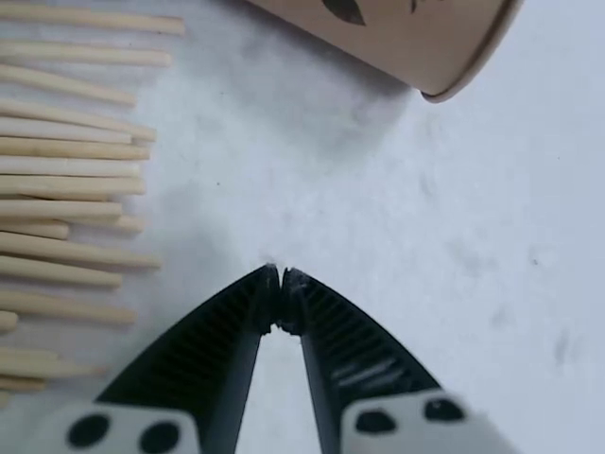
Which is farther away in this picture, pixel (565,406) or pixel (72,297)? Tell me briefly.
Pixel (565,406) is farther.
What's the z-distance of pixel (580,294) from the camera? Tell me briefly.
I'd say 19.6 cm.
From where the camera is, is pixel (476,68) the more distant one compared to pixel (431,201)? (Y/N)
N
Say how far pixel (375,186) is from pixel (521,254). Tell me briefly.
About 7.4 cm, straight-line.
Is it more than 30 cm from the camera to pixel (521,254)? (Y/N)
N
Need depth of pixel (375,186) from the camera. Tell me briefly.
17.7 cm or so.
